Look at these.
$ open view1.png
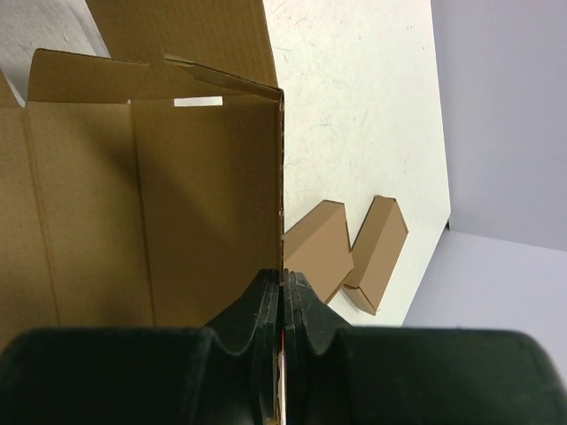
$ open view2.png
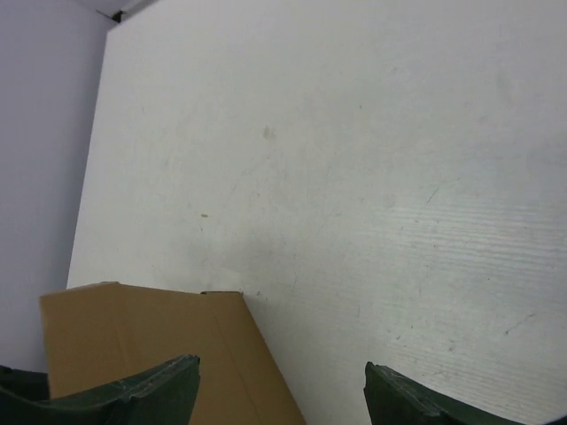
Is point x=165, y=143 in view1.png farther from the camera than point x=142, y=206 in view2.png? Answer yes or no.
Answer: no
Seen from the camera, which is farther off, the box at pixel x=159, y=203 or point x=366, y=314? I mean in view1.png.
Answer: point x=366, y=314
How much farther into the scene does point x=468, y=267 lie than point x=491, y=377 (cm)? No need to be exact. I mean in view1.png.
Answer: roughly 70 cm
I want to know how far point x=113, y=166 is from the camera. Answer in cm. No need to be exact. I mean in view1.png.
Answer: roughly 19 cm
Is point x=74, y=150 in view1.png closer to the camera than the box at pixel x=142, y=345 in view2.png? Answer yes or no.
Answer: yes
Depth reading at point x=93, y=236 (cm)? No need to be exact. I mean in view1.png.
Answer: roughly 18 cm
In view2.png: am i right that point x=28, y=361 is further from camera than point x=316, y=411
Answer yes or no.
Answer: yes
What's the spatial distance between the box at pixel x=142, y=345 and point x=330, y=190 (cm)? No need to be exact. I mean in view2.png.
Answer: roughly 18 cm
